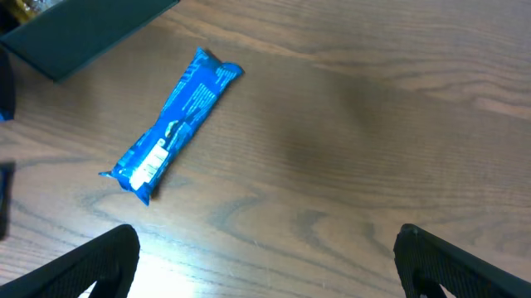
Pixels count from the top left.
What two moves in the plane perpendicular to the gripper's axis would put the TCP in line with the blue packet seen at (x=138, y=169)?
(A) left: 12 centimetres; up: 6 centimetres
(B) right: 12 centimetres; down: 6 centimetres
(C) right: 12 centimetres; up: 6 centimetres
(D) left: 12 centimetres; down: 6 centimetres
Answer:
D
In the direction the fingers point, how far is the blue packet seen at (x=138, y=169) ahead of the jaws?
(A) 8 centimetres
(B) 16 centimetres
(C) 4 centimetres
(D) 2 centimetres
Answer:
B
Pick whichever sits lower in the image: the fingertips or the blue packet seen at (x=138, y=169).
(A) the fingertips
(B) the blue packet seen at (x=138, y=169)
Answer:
A
